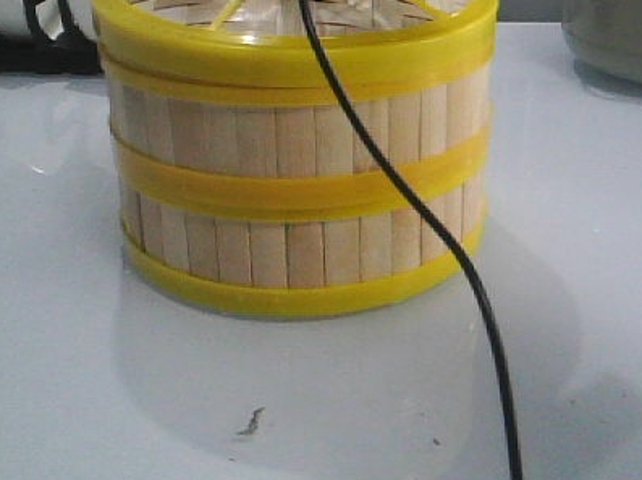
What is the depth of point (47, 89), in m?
0.750
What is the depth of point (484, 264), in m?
0.455
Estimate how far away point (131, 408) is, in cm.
34.6
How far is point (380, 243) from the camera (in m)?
0.395
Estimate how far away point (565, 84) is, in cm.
74.9
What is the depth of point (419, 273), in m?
0.413
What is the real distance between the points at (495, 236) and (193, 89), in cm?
21.4
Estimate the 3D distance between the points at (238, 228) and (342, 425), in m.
0.107
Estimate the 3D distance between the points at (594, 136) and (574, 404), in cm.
32.4
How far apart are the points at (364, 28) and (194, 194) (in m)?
0.113
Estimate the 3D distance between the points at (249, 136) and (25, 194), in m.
0.252
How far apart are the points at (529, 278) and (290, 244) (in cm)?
14.1
